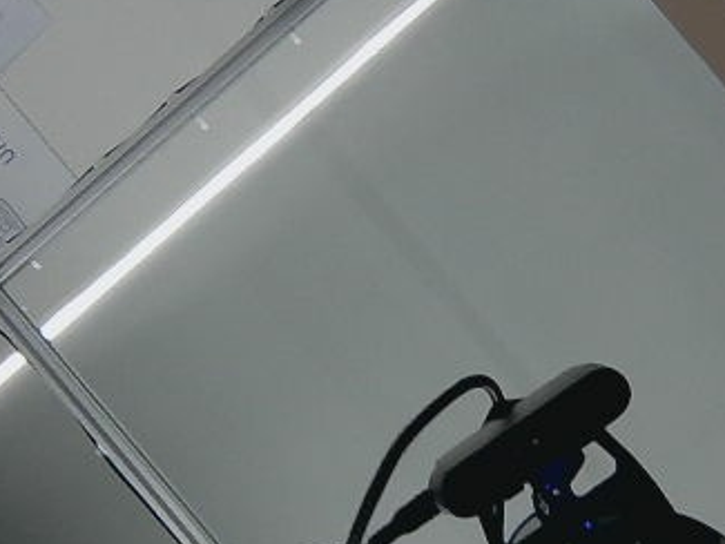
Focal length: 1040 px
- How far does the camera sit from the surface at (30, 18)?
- 2.63 metres
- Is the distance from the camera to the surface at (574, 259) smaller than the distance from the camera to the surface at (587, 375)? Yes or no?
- No
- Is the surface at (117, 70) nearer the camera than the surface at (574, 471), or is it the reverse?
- The surface at (574, 471)
